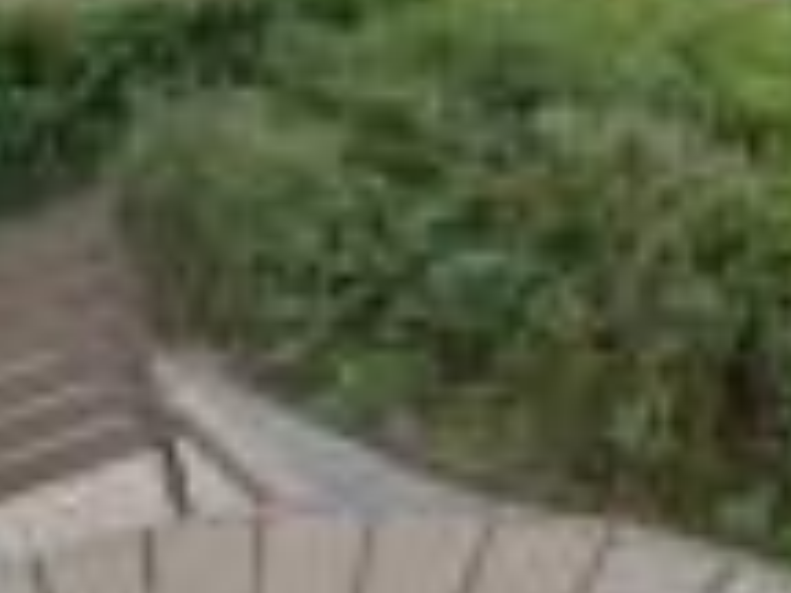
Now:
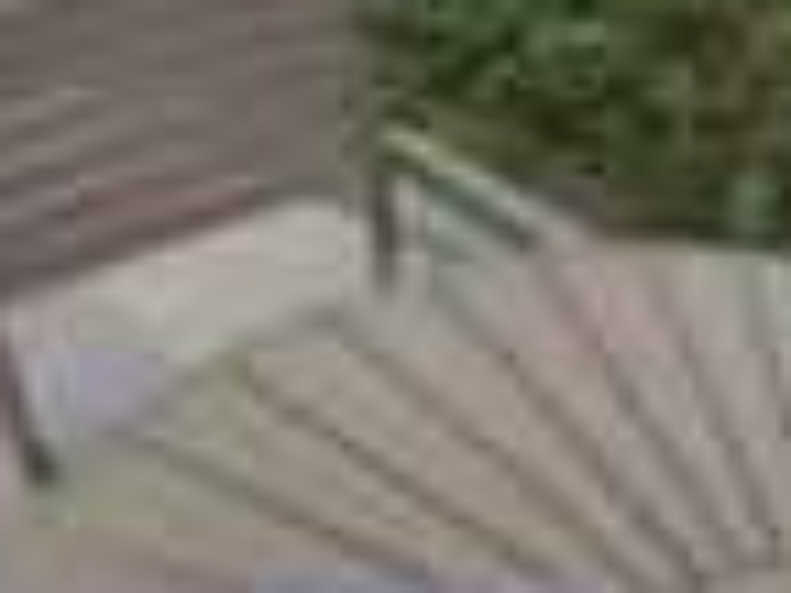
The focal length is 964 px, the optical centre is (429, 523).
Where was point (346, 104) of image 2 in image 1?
[128, 369]
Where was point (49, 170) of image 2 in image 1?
out of view
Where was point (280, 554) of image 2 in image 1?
out of view
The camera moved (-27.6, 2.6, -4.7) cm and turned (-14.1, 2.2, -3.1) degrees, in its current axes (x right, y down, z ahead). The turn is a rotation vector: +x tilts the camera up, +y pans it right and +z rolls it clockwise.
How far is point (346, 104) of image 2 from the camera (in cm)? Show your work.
Match in image 1: (128, 369)
Lens distortion: too large to triangulate
Estimated depth ≈ 101.4 cm
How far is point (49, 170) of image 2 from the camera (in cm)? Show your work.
Match in image 1: out of view, so can't triangulate
Estimated depth ≈ 86.9 cm
